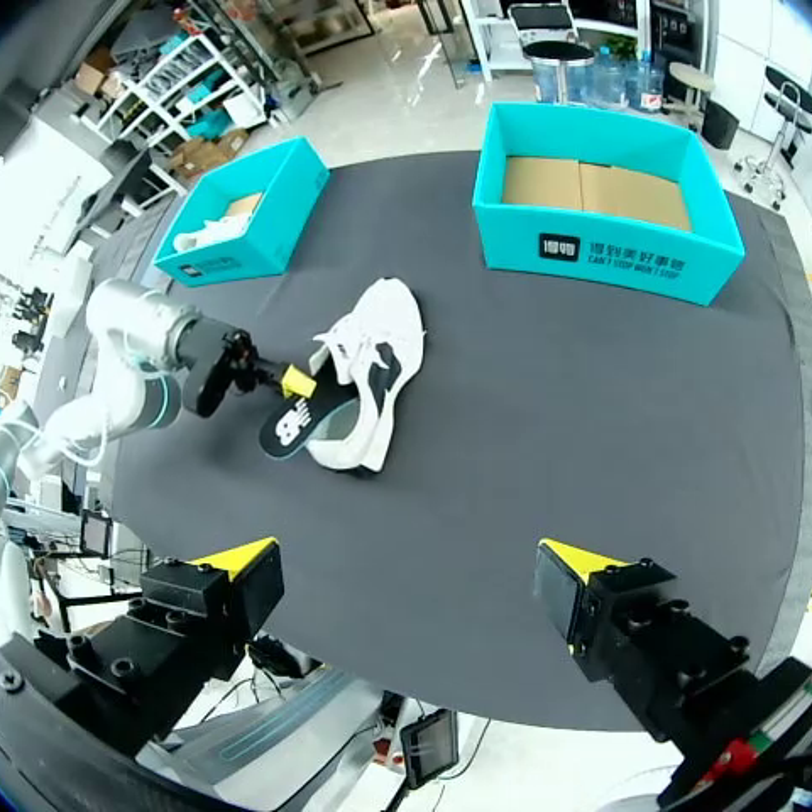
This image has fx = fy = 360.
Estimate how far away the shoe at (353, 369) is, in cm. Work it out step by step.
True span: about 12.8 cm
Endpoints: (314, 354), (402, 388)
Span in the image = sqrt((402 - 314)^2 + (388 - 354)^2) = 94 px
Distance from the camera = focal length * true span / span in the image = 360 * 12.8 / 94 = 49.0 cm
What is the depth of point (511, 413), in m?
0.454
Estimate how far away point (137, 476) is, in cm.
68.5
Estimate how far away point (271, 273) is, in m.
0.646
